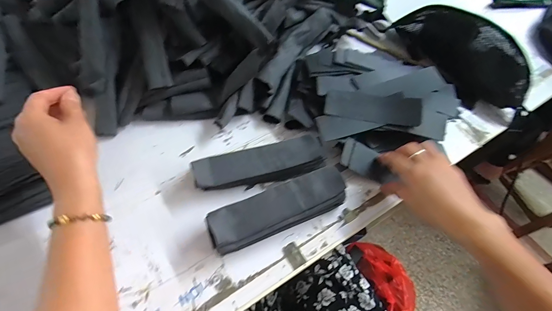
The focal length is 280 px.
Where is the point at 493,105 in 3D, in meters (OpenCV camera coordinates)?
(0.419, -0.096, 0.546)

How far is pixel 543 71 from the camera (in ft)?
2.067

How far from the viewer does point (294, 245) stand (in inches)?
15.46

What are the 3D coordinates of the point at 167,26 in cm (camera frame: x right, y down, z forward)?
(-17.2, -20.3, 44.8)

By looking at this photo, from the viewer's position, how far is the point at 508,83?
1.718ft

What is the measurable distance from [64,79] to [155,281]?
0.366 m

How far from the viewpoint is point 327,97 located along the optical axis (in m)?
0.472

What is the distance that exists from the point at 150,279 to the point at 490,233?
0.412 meters

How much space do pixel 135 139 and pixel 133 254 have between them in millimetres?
189

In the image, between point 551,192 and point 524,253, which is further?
point 551,192

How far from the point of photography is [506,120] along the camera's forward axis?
0.530 metres

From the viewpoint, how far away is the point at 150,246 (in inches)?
14.99

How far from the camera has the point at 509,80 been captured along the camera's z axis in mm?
521

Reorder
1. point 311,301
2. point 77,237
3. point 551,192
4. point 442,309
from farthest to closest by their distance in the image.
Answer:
point 551,192
point 442,309
point 311,301
point 77,237

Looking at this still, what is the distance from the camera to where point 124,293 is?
349 millimetres

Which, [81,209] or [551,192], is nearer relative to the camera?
[81,209]

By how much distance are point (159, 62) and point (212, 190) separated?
0.218 meters

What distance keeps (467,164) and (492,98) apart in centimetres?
71.8

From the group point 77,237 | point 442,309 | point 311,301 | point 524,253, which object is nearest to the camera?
point 77,237

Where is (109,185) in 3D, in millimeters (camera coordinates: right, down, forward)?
(-248, 45, 422)

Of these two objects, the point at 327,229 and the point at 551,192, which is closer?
the point at 327,229

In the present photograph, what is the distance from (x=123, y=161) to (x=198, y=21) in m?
0.251

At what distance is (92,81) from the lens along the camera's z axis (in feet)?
1.446
